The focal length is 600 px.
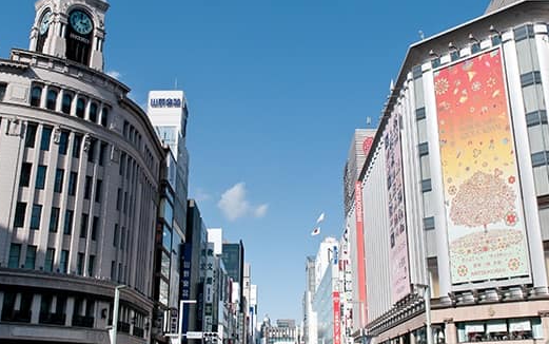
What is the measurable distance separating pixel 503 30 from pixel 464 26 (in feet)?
11.5

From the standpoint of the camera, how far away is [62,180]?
50.2 meters

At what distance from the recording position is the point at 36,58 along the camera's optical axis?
166 feet

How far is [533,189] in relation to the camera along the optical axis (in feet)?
154

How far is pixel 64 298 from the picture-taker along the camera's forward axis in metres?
48.1

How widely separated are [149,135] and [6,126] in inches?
761

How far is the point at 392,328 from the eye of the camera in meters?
69.0

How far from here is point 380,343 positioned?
78856 mm

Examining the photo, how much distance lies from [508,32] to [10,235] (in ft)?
144

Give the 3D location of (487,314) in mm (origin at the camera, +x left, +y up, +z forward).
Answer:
(-16785, -11252, 47460)

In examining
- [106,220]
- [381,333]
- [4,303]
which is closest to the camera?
[4,303]

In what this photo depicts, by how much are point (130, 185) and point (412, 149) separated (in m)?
27.6

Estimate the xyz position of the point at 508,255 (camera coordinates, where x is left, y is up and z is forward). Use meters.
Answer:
(-18.33, -6.55, 47.07)

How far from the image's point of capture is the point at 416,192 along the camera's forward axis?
5563cm

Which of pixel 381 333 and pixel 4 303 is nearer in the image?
pixel 4 303

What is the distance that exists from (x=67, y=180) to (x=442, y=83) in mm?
34082

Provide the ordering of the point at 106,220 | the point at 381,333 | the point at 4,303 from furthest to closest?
1. the point at 381,333
2. the point at 106,220
3. the point at 4,303

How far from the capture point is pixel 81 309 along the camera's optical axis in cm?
4907

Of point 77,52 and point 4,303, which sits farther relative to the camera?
point 77,52

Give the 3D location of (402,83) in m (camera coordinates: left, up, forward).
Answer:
(-13.31, 9.20, 62.29)

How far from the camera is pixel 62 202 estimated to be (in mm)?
49605

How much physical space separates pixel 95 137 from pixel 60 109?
3932 mm
